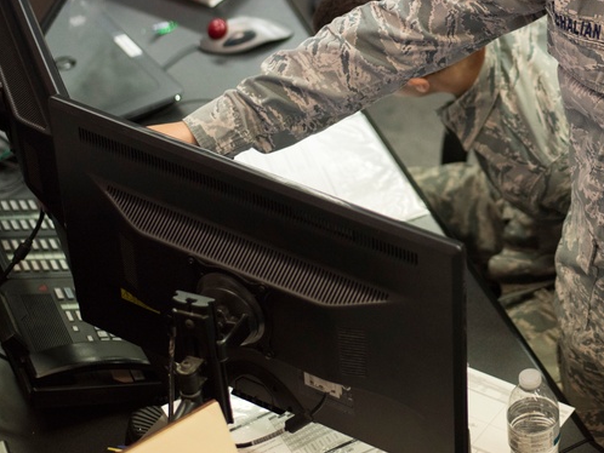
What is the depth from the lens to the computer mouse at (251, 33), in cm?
220.5
